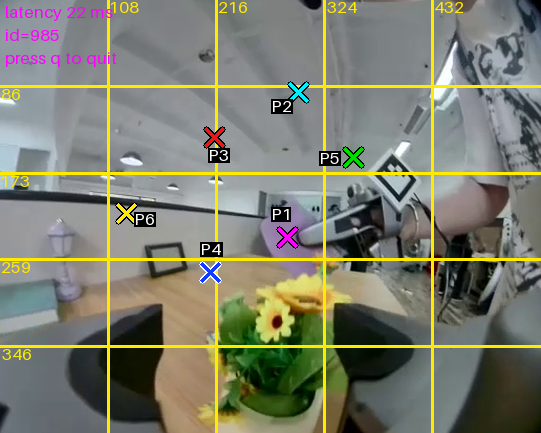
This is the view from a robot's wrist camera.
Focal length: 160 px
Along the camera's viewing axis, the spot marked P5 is 4866 mm out.
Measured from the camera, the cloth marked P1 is 235 mm away.
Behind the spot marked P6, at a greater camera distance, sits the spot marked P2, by 2504 mm.
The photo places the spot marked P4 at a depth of 563 mm.
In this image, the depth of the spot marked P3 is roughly 4473 mm.
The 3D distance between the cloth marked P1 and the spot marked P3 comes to 5209 mm.
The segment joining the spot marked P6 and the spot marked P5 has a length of 5829 mm.
